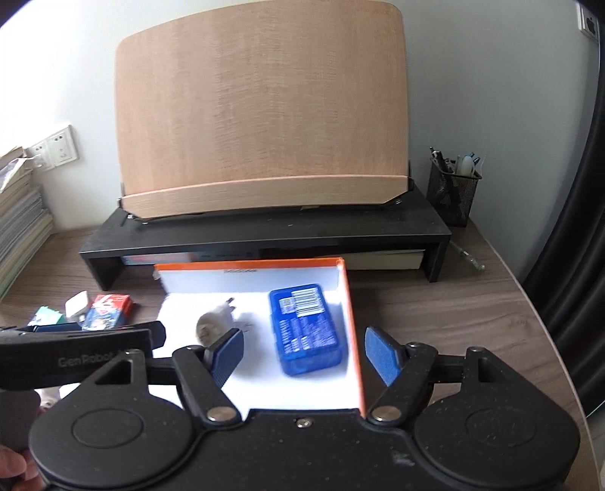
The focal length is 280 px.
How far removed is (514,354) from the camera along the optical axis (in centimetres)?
24.5

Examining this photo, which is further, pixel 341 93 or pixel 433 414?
pixel 341 93

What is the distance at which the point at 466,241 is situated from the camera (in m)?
0.406

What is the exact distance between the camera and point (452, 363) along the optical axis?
0.269 ft

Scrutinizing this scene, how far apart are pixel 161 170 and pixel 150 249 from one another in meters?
0.108

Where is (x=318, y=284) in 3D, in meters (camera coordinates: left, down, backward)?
(-0.015, 0.021, -0.302)

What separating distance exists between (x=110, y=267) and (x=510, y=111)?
75.5 centimetres

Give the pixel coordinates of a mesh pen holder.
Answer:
[452,187]

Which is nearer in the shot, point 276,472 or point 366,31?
point 276,472

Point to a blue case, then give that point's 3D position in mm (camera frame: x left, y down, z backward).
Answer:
[306, 329], at (-2, 60, -257)

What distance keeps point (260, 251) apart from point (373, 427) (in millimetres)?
280

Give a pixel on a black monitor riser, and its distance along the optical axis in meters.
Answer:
[265,232], 0.312 meters

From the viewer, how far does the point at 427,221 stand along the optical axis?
0.317m

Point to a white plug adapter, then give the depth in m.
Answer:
[216, 325], 0.242 m

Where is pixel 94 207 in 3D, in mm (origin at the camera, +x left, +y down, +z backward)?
(473, -130, -497)

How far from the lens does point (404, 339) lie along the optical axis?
0.925 ft

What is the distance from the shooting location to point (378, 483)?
3.7cm

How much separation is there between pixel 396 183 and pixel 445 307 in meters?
0.162

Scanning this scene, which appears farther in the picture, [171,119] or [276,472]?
[171,119]

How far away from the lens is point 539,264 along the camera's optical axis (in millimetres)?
542

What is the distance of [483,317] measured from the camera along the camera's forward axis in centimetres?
29.1
